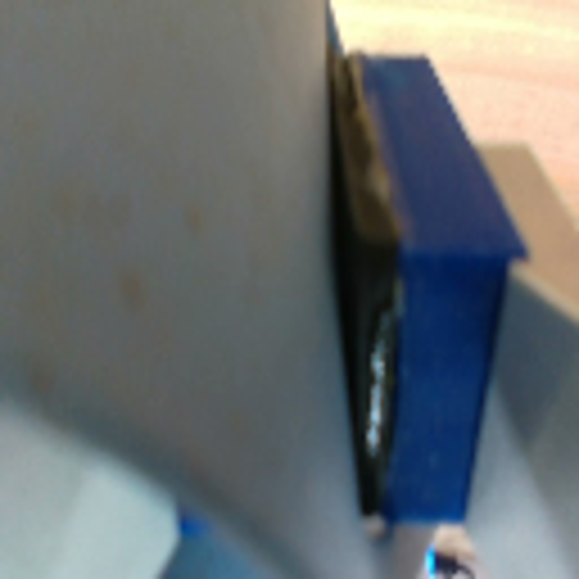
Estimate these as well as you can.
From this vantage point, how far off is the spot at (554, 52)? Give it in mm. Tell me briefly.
298 millimetres or so.

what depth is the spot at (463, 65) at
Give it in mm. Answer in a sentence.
The spot at (463, 65) sits about 302 millimetres away.

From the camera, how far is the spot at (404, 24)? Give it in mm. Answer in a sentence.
The depth is 290 millimetres.

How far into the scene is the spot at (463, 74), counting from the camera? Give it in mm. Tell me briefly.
305 millimetres, roughly.

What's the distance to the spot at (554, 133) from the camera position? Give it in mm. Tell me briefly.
About 325 millimetres.

